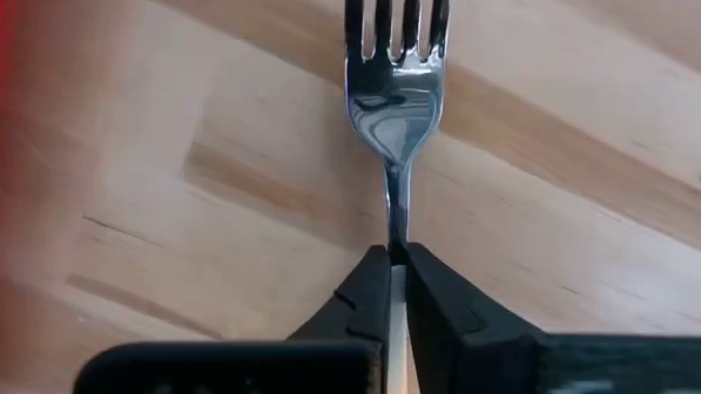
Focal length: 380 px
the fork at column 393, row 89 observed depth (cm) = 10
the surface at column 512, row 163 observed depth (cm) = 11
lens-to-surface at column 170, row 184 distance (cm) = 11
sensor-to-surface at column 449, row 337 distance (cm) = 6
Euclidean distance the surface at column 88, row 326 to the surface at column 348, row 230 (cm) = 9
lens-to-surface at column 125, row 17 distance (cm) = 10
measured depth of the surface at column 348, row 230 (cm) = 12
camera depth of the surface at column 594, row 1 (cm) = 10
